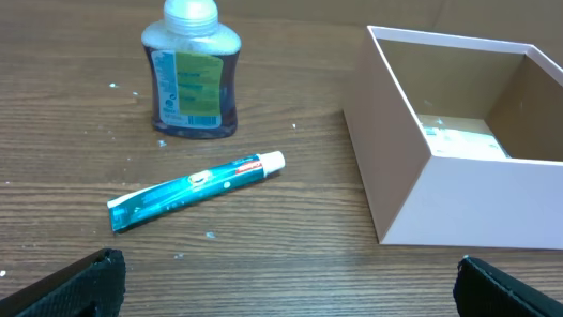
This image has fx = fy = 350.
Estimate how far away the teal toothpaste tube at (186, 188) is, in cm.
27.9
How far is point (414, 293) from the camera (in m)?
0.25
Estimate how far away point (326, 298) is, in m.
0.24
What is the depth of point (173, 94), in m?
0.31
